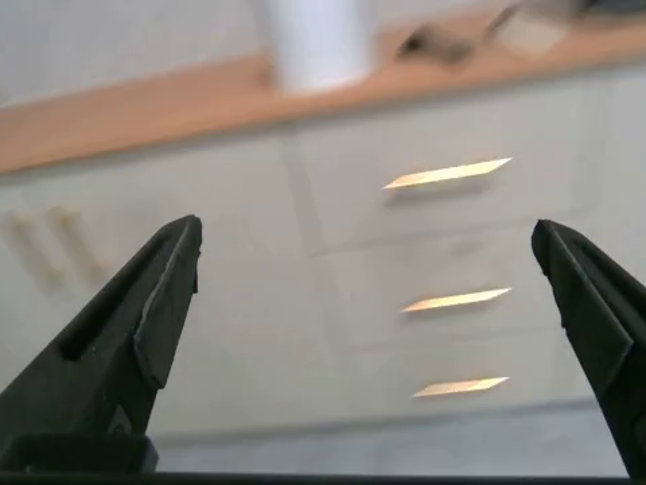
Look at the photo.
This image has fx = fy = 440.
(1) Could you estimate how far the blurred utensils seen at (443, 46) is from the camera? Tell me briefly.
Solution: 66.2 cm or so.
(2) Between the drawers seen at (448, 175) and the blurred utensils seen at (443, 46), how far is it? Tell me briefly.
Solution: I get 20.3 cm.
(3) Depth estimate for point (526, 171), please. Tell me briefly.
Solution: I'd estimate 64.7 cm.
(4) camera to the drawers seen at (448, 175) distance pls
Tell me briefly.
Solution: About 63.3 cm from the camera.
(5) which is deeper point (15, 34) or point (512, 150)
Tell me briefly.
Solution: Probably point (15, 34).
